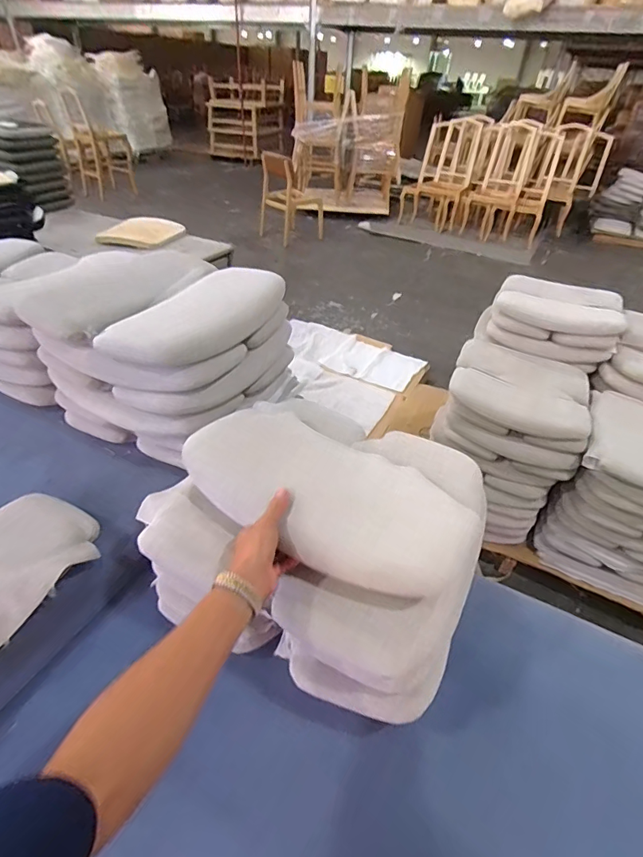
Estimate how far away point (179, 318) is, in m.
0.891
